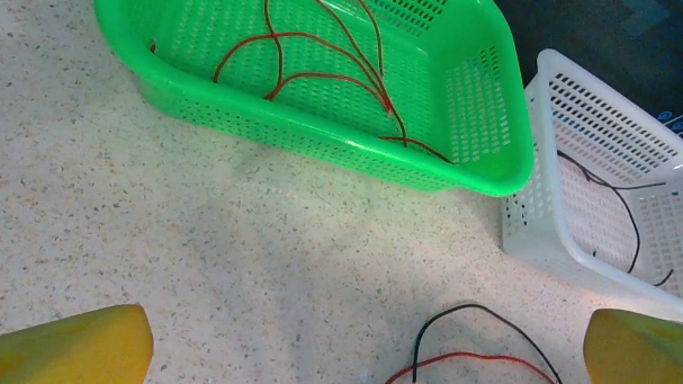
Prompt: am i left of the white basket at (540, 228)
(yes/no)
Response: Yes

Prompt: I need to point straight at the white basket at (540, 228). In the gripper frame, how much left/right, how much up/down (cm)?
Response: You'd move 16.4 cm to the right and 16.3 cm down.

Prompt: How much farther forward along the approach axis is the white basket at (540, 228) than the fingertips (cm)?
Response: Roughly 27.9 cm ahead of the tips.

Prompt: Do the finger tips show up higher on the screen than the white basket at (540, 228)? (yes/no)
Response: No.

